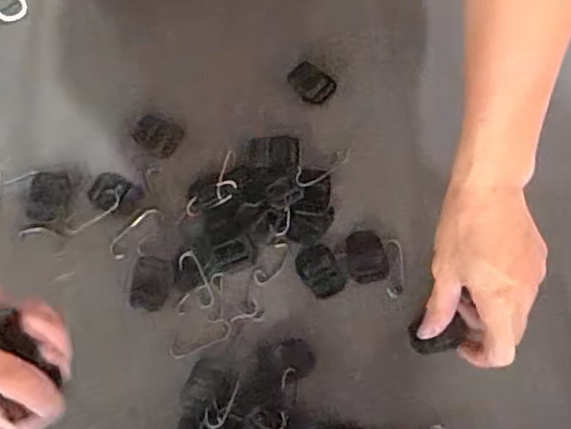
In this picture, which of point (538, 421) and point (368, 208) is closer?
point (538, 421)

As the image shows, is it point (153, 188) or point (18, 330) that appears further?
point (153, 188)

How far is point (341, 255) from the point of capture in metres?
0.433

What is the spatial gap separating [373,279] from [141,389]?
0.178m

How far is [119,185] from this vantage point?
46.1cm

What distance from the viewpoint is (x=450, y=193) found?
35.9cm

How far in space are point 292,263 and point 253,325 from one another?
0.052 metres

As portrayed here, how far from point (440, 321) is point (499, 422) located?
81mm

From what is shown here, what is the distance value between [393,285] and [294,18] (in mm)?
235

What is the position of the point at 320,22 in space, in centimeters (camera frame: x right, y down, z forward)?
(3.0, -15.7, 49.0)

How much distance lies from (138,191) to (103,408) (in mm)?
157

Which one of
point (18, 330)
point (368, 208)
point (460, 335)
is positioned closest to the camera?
point (18, 330)

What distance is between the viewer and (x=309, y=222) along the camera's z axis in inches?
17.30

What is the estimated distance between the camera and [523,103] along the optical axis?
316 millimetres

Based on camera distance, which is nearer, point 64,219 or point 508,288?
point 508,288

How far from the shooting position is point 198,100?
479 mm

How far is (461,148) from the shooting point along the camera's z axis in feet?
1.127

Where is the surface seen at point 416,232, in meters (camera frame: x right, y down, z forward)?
(0.098, 0.013, 0.432)

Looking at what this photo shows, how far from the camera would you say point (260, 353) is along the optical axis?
0.415 metres

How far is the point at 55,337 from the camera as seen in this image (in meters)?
0.363

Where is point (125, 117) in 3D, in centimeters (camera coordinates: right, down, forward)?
(-12.3, -7.6, 48.0)

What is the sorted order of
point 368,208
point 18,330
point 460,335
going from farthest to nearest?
1. point 368,208
2. point 460,335
3. point 18,330

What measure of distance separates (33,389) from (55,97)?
9.88 inches
